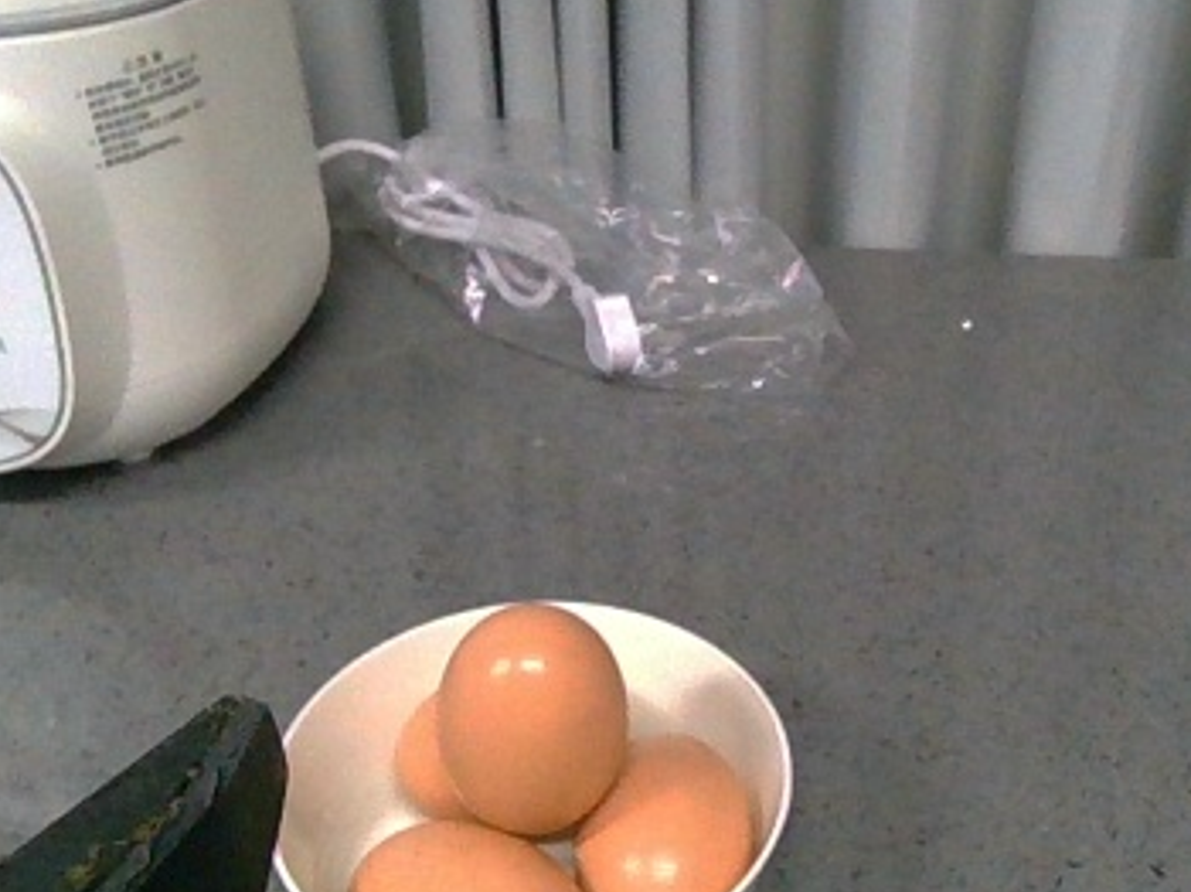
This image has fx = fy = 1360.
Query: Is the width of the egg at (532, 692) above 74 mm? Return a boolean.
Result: false
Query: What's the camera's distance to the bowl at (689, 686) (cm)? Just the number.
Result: 35.3
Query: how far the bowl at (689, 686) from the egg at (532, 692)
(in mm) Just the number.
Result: 66
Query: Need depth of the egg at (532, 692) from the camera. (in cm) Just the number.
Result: 29.7
